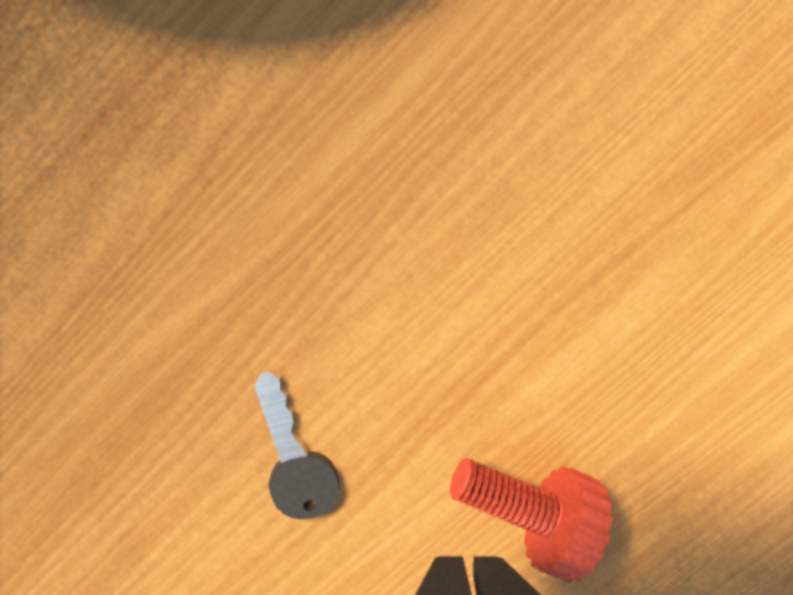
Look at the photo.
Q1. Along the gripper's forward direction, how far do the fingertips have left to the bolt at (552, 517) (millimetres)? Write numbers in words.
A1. thirty-nine millimetres

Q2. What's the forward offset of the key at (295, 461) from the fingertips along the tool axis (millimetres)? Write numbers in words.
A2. fifty-one millimetres

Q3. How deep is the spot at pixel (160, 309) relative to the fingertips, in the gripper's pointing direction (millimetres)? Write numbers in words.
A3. fifty-two millimetres

